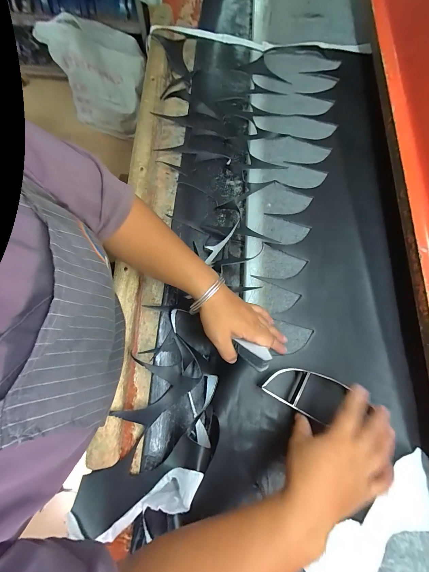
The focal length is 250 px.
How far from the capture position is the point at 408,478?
14.36 inches

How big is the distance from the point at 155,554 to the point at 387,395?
365mm

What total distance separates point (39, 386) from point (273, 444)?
33.0cm

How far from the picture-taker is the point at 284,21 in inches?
24.01

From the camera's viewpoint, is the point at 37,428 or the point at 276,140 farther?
the point at 276,140

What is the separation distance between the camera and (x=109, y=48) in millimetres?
1227

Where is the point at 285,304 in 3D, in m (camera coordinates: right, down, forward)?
(0.124, 0.033, 0.438)

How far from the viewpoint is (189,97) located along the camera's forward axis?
557 millimetres

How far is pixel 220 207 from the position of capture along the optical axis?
50.5 cm

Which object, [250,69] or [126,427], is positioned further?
[250,69]

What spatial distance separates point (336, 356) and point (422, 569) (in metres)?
0.288

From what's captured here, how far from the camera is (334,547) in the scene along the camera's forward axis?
0.341 meters

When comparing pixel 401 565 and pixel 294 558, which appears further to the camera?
pixel 401 565

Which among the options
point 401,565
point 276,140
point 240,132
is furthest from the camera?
point 240,132

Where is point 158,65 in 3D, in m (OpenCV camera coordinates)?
(-0.112, -0.446, 0.510)

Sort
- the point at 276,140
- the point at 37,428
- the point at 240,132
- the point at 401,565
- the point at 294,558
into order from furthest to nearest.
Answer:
the point at 240,132 → the point at 276,140 → the point at 401,565 → the point at 294,558 → the point at 37,428

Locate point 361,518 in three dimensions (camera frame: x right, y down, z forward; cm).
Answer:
(20.7, 32.6, 35.4)

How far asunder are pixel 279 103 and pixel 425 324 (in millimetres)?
524

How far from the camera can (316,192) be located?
50.5 centimetres

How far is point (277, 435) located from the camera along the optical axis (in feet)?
1.253

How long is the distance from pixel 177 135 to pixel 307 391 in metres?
0.558

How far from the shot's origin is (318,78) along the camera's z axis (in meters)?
0.577

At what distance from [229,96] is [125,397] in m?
0.665
